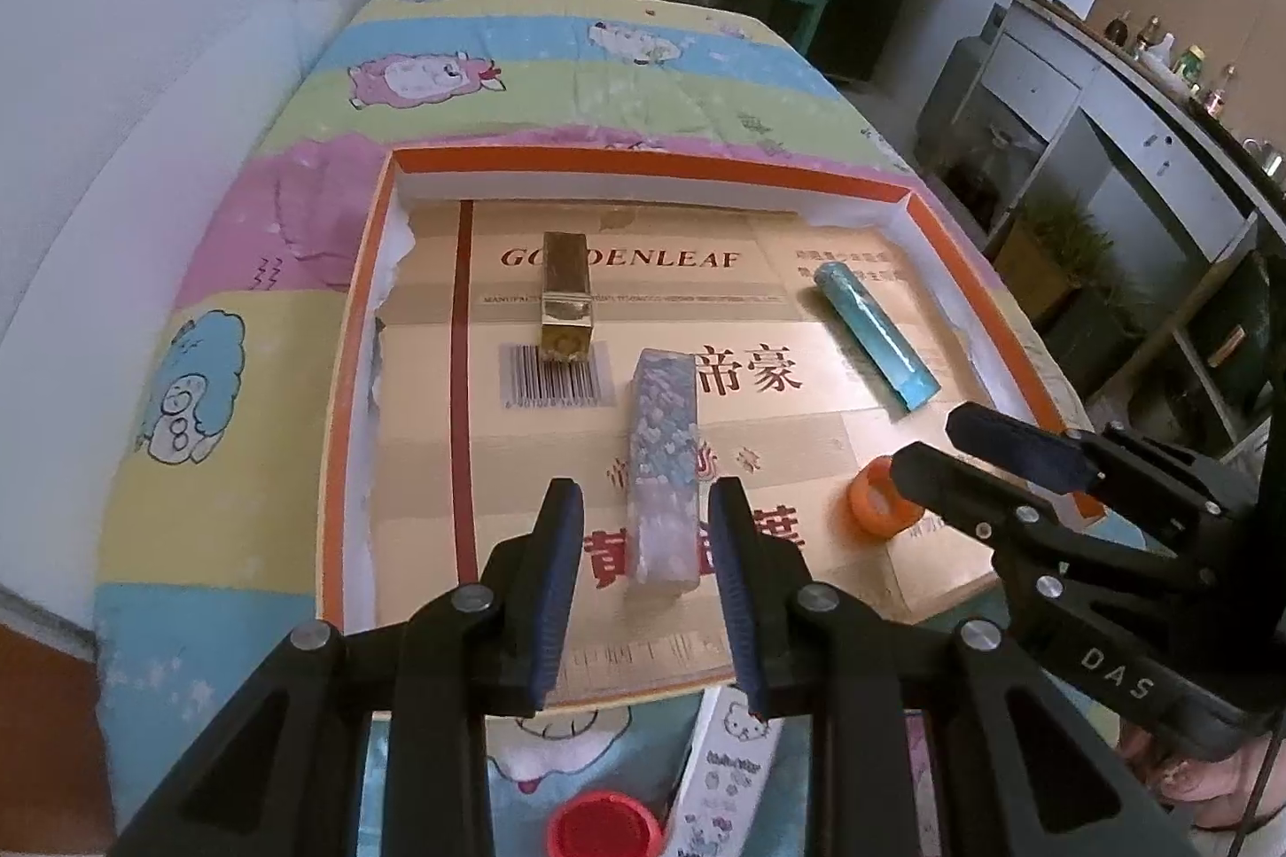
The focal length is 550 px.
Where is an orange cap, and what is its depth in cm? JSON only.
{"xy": [878, 499], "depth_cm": 18.4}
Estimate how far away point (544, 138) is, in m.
0.299
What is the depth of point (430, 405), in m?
0.177
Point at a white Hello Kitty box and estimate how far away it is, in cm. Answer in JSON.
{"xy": [728, 781], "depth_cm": 11.8}
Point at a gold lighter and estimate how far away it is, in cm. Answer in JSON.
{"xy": [565, 302], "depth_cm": 19.1}
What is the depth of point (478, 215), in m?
0.248
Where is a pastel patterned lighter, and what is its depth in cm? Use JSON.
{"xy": [661, 409], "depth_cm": 17.5}
